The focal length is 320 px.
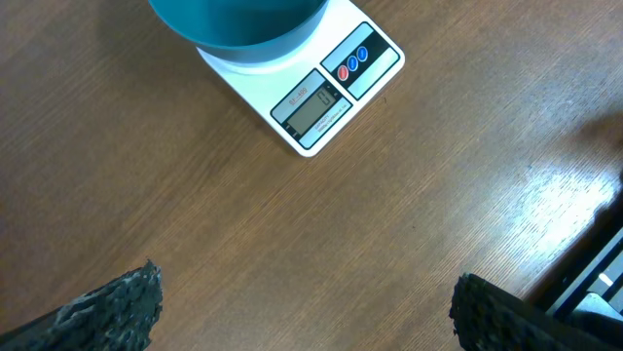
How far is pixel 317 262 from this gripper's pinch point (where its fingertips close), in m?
0.234

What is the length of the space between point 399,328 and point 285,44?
288 millimetres

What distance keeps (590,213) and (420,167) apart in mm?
179

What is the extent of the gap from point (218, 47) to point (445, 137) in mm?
240

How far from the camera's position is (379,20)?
35.6cm

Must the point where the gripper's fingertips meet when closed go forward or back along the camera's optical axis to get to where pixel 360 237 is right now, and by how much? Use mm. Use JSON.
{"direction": "forward", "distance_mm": 230}

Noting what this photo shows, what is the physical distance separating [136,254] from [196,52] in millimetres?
232

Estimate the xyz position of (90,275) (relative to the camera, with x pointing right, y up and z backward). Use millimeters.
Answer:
(-234, -105, -330)

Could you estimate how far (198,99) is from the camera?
35.1cm

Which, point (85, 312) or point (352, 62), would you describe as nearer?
point (85, 312)

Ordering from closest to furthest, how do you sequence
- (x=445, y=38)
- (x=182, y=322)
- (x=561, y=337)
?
1. (x=561, y=337)
2. (x=182, y=322)
3. (x=445, y=38)

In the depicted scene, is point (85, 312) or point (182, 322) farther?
point (182, 322)

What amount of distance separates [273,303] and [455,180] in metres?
0.226

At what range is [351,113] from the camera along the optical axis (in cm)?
32.7

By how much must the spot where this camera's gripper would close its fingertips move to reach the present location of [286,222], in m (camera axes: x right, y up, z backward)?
(-0.026, -0.015, -0.234)

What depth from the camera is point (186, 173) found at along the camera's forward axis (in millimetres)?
340

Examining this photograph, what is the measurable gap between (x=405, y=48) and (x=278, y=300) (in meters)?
0.303

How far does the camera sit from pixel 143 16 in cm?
36.7

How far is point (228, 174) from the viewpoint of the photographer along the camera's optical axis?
338 millimetres

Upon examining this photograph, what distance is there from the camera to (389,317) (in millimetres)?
314

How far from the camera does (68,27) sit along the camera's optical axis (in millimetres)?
369

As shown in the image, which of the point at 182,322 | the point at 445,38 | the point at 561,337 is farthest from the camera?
the point at 445,38

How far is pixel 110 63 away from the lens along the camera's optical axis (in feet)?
1.184

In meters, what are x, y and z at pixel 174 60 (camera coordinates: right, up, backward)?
(-0.157, 0.131, -0.358)

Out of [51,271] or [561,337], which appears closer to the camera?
[561,337]

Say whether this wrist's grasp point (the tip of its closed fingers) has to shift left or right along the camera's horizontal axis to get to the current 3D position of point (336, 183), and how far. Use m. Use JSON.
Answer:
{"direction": "right", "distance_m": 0.026}

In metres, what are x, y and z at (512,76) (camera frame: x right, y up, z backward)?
(0.219, 0.108, -0.342)
